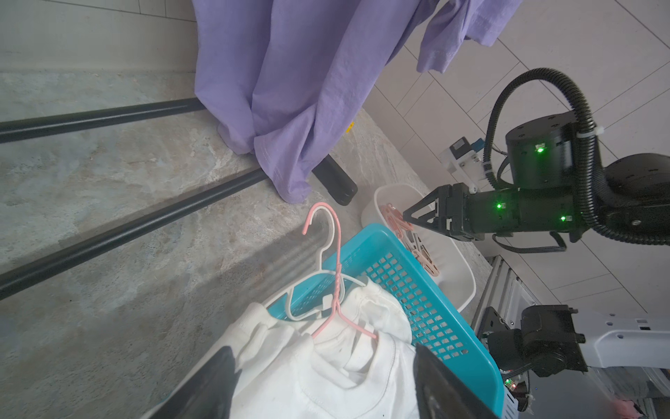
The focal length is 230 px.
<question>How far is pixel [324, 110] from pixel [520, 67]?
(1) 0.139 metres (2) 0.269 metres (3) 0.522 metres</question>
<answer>3</answer>
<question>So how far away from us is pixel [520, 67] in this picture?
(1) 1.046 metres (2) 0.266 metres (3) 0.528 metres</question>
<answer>3</answer>
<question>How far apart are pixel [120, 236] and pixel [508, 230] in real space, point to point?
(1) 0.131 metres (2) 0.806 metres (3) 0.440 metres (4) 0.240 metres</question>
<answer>3</answer>
